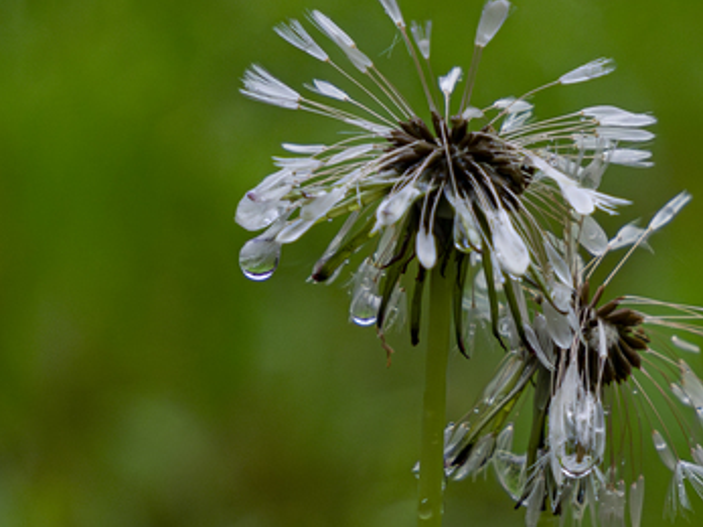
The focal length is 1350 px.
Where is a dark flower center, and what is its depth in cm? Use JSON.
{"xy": [460, 159], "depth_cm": 13.0}
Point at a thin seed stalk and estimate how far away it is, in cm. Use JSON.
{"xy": [434, 444], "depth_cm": 11.9}
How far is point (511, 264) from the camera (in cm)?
12.1
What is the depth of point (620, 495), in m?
0.13
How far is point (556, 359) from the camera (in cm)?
13.0
